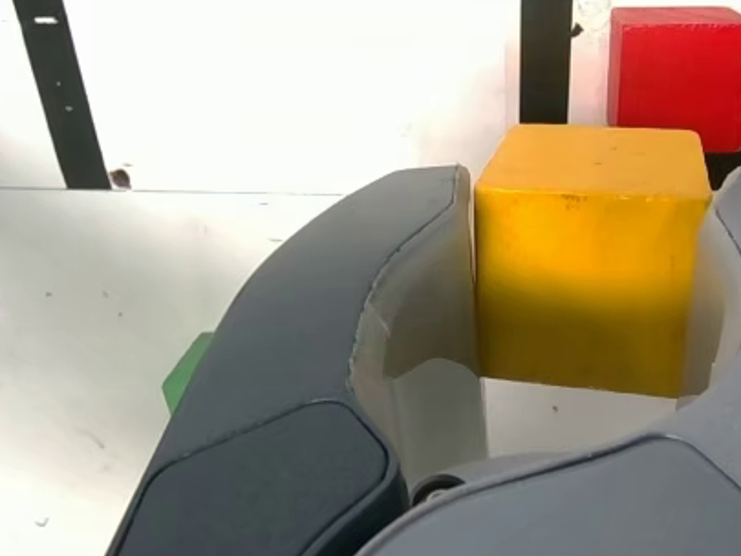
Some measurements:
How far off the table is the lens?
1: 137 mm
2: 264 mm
2

